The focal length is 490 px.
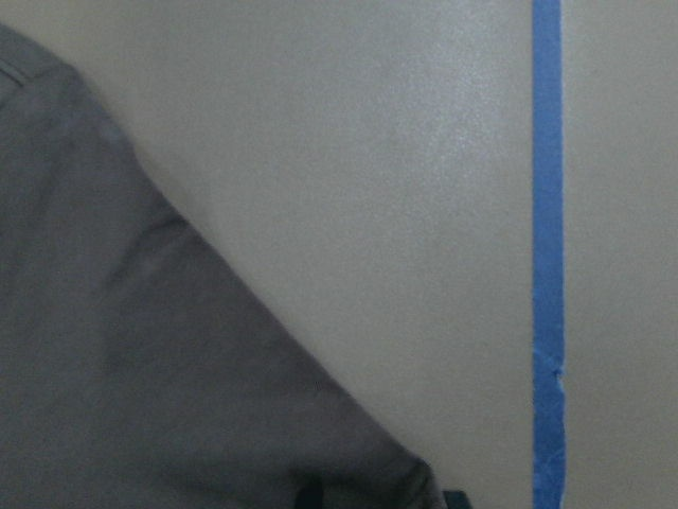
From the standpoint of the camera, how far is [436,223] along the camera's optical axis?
6.41 inches

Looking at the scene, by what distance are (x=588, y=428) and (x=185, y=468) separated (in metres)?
0.124

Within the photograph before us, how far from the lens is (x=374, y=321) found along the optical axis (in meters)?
0.158

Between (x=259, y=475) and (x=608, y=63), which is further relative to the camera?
(x=608, y=63)

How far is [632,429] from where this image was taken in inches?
5.95

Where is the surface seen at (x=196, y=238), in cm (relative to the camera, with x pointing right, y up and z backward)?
(-4.8, 0.5, -16.3)

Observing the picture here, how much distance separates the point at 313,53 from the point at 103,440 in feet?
0.476

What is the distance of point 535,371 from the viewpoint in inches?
6.08

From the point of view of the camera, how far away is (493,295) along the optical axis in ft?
0.521

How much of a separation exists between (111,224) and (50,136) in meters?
0.038

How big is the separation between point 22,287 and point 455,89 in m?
0.160

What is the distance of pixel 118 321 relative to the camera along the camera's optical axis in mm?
158

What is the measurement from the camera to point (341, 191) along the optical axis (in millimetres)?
165

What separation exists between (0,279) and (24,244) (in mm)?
14

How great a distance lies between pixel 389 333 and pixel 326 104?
0.081 meters

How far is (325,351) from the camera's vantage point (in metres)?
0.157

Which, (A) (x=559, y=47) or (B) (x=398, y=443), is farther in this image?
(A) (x=559, y=47)

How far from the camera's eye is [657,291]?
15.8 centimetres

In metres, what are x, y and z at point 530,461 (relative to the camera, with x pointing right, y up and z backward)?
(0.058, -0.064, -0.150)

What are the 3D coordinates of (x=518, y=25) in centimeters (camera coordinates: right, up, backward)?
(6.3, 8.1, -17.4)
